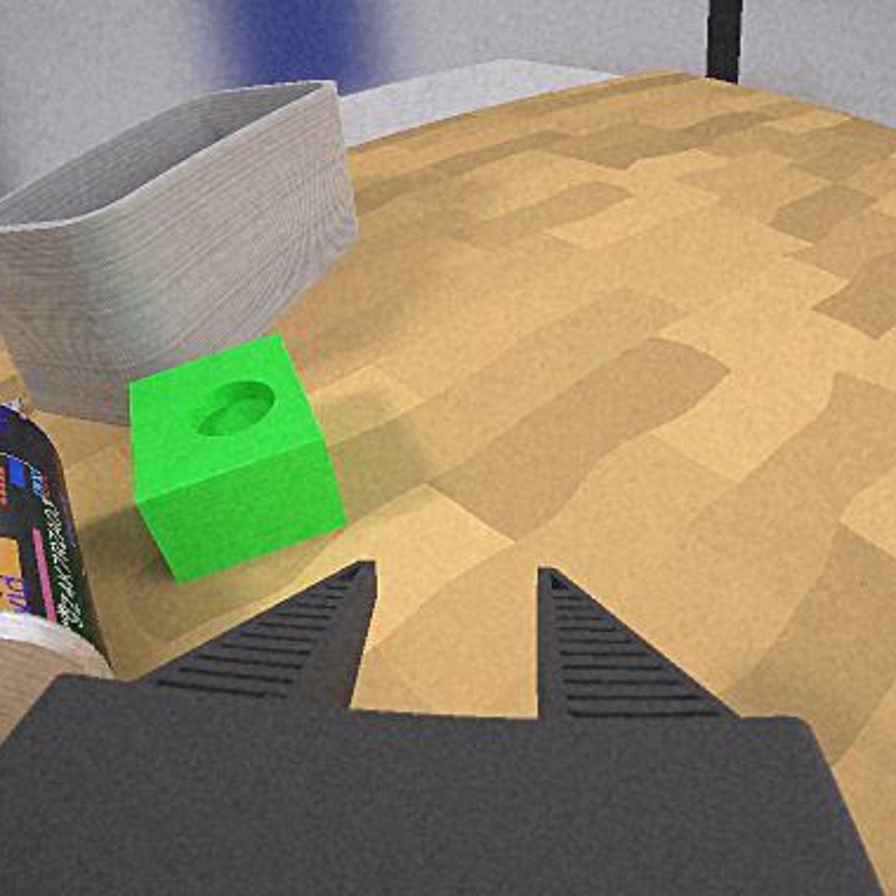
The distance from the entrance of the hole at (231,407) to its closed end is 0.8 cm.
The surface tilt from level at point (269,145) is 90 degrees.
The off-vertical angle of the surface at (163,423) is 90 degrees.
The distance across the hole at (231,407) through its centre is 3.0 cm.
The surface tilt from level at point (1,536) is 43 degrees.
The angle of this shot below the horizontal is 40 degrees.
